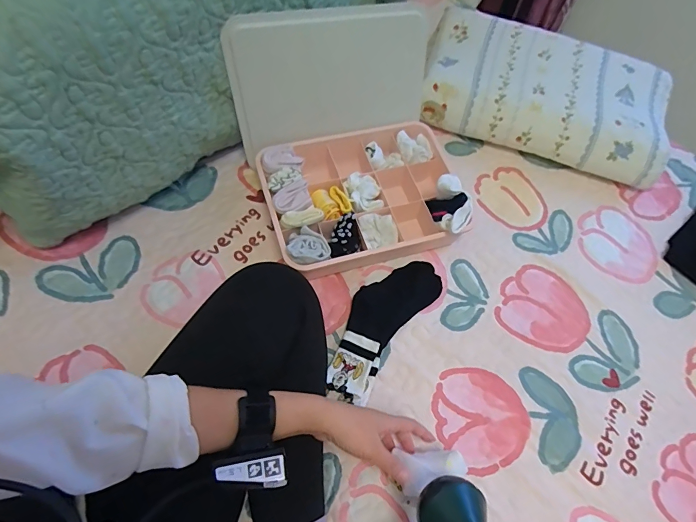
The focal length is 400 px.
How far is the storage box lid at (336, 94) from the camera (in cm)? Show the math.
Endpoints: (224, 60), (425, 60)
Physical size: about 31.4 cm
Apparent size = 425 - 224 = 201 px
Depth = focal length * physical size / apparent size = 400 * 31.4 / 201 = 62.5 cm
